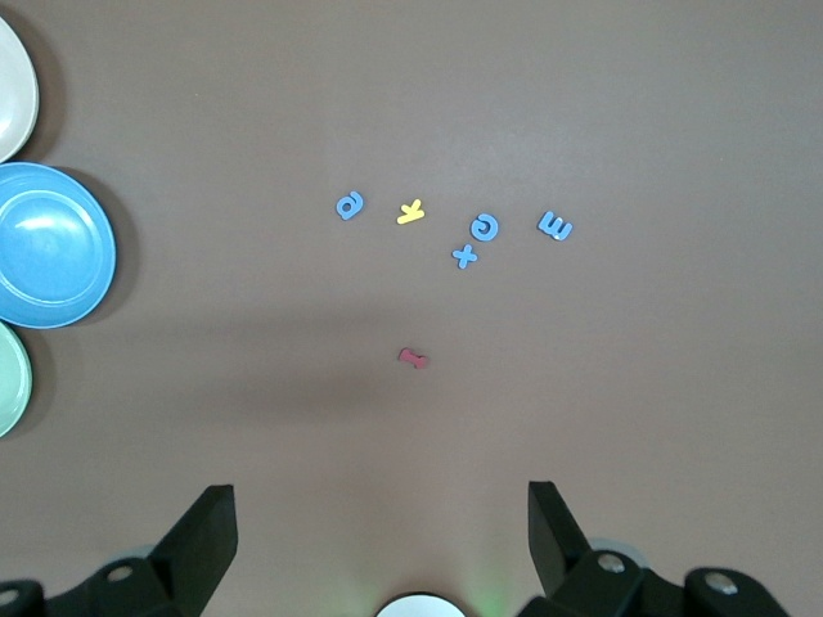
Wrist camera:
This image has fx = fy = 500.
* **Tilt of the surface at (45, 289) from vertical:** 88 degrees
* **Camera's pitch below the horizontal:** 80 degrees
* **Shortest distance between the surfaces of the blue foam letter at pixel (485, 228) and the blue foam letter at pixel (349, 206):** 13.4 cm
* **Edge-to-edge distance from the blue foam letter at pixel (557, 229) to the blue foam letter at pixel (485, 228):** 5.0 cm
